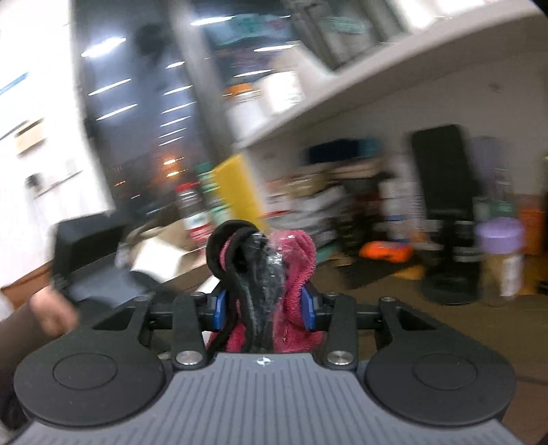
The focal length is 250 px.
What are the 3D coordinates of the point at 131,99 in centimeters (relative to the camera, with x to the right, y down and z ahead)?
(-60.8, -56.4, 94.8)

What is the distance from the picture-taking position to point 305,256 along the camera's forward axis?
0.387 ft

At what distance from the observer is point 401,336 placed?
0.060 metres

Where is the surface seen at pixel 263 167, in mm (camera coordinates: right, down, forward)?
(-5, -115, 513)

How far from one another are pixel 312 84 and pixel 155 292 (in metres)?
0.423

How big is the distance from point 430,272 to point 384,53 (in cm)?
23.8

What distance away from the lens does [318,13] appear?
1.223 metres

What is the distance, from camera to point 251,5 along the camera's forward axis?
112.8 cm

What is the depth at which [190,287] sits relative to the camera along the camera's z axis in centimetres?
49.1

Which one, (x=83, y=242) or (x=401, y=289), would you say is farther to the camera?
(x=401, y=289)

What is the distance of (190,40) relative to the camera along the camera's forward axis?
0.999 metres

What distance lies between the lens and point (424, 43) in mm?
116

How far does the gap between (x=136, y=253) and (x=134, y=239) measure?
59 mm

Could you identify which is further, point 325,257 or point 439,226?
point 325,257

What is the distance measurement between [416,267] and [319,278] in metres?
0.140

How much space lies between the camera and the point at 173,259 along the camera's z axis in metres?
0.715

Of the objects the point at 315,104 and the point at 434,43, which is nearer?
the point at 434,43
